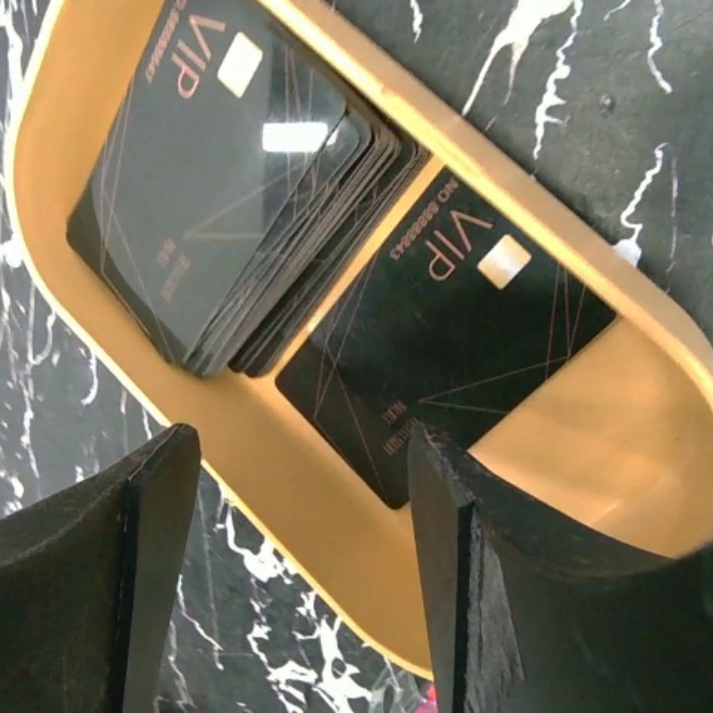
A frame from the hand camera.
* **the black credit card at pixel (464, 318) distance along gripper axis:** 3 centimeters
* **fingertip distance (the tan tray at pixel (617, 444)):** 8 centimeters
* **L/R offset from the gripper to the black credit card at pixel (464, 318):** right 4 centimeters
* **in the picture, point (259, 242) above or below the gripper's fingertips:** above
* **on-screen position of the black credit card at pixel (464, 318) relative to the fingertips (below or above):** above
